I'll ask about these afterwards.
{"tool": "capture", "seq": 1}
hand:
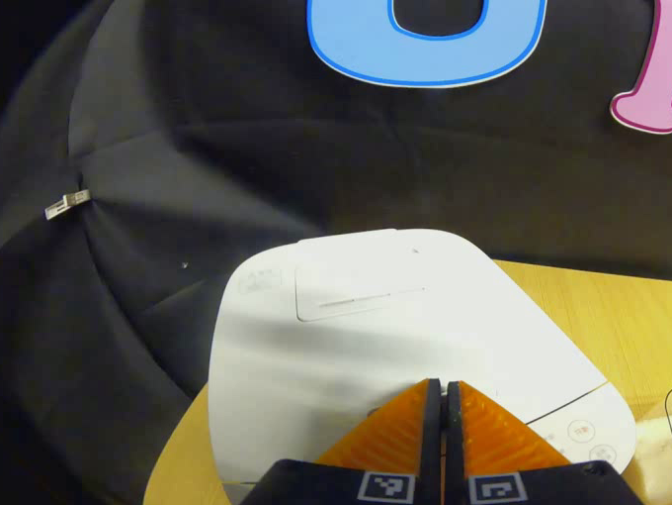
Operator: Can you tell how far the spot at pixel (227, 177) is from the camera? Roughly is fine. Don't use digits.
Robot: fifty-seven centimetres
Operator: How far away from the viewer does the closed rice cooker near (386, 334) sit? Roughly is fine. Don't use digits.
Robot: eighteen centimetres
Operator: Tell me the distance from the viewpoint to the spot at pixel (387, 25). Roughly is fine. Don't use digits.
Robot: twenty-eight centimetres
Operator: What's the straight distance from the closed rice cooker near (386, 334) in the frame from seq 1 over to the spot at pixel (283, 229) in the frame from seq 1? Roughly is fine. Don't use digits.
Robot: forty-eight centimetres
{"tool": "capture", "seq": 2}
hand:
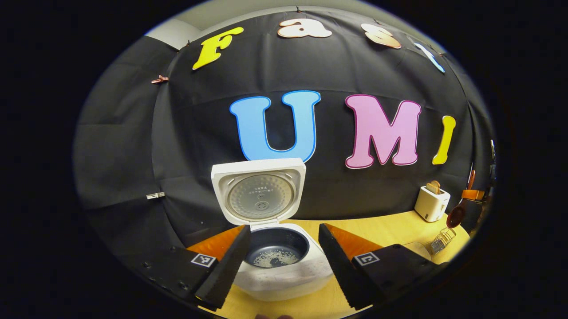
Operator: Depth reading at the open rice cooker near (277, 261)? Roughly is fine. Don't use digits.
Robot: thirty-five centimetres
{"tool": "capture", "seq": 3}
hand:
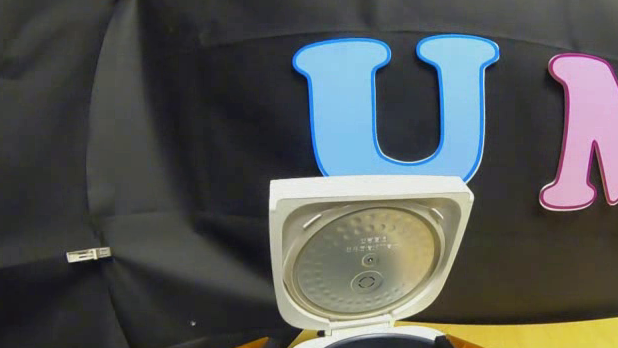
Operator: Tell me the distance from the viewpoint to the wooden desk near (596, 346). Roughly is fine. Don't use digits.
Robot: thirty-six centimetres
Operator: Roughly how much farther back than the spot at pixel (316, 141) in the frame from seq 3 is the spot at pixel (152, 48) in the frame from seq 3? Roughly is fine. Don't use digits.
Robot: nine centimetres
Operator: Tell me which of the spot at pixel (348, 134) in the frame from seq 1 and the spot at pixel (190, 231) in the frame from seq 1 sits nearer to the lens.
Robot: the spot at pixel (348, 134) in the frame from seq 1
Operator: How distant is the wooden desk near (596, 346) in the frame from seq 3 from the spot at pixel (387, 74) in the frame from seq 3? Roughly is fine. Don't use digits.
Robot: seventy-six centimetres
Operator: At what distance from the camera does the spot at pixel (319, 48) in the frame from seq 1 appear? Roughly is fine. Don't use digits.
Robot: thirty-three centimetres
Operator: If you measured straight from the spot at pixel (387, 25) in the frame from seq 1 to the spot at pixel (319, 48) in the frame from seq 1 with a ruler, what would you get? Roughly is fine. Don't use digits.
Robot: nine centimetres
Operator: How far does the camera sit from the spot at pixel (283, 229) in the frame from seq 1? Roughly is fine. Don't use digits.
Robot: sixty-three centimetres
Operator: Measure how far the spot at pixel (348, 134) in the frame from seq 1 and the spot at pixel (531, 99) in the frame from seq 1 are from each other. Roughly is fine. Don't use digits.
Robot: twenty-five centimetres
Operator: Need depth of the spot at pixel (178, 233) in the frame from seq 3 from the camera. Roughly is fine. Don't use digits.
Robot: sixty-eight centimetres
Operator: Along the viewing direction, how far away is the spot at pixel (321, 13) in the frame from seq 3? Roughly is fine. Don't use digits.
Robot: fifty centimetres
